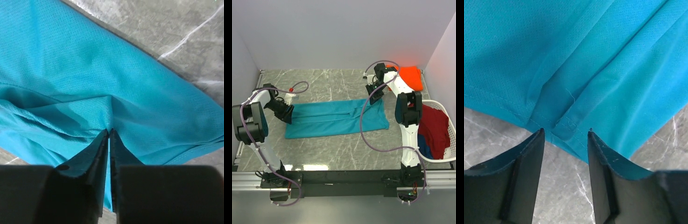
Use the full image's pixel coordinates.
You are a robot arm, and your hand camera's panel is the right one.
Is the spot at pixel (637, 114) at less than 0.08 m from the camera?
No
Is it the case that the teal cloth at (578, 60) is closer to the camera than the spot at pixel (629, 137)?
Yes
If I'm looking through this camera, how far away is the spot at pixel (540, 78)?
Looks like 13.9 cm.
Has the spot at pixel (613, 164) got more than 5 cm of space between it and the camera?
Yes
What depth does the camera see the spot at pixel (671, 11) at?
Approximately 14.4 cm.
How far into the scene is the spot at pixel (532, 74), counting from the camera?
Its depth is about 13.7 cm.
